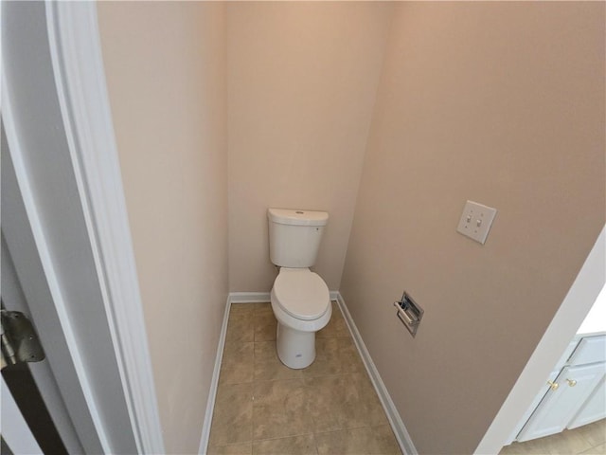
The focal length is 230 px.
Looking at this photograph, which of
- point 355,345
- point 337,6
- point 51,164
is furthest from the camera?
point 355,345

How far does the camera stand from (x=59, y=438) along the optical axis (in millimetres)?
434

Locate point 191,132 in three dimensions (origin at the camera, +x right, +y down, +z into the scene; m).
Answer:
(-0.36, -0.31, 0.75)

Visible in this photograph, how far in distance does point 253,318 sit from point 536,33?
1.96 meters

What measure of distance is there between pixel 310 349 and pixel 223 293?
67cm

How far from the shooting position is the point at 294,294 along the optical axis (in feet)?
4.55

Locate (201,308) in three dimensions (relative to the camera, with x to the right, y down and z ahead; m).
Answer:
(-0.41, 0.33, 0.95)

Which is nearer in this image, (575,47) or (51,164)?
(51,164)

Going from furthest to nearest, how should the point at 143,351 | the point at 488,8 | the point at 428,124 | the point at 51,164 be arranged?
the point at 428,124
the point at 488,8
the point at 143,351
the point at 51,164

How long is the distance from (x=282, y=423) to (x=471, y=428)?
0.81 meters

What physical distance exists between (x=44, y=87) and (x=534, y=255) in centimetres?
101

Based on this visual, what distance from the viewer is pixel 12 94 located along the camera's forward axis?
26cm

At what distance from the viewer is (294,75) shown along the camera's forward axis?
4.60 ft

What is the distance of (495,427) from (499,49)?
1.20 m

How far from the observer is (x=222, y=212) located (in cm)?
140

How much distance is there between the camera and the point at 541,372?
2.21 feet

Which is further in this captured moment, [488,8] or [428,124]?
[428,124]

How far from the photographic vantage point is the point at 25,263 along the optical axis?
1.03 feet

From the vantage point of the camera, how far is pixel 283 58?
1.36 meters

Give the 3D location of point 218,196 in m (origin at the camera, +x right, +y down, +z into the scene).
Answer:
(-0.45, -0.16, 1.26)

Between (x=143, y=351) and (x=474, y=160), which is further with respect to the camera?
(x=474, y=160)

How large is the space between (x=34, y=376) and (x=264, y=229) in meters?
1.39

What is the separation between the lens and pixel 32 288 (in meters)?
0.33
